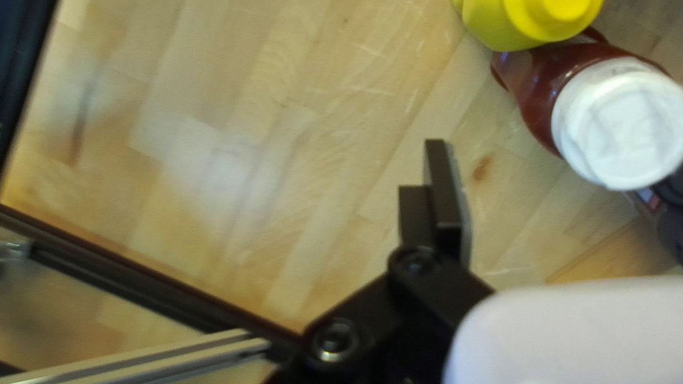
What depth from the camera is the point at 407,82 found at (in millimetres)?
367

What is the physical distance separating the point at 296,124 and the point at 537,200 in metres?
0.182

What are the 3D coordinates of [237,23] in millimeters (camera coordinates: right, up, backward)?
(-68, 111, -362)

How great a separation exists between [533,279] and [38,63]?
38.8 centimetres

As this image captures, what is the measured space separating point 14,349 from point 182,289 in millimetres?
171

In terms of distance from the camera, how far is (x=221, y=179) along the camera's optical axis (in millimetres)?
413

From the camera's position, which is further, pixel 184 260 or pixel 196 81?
pixel 184 260

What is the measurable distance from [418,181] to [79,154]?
0.811 feet

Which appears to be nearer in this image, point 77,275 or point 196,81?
point 196,81

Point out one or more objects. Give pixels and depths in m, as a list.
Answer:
- white-capped brown bottle (623, 125): 0.215 m
- metal rail (79, 382): 0.356 m

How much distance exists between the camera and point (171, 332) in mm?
478

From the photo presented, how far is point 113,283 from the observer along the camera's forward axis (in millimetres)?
443

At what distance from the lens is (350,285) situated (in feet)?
1.449

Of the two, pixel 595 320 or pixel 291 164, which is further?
pixel 291 164

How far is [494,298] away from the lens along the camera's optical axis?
0.307ft

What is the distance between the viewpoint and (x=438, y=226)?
0.122m

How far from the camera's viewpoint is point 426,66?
0.361 metres

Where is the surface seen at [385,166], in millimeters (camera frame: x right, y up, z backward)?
(32, 19, -395)
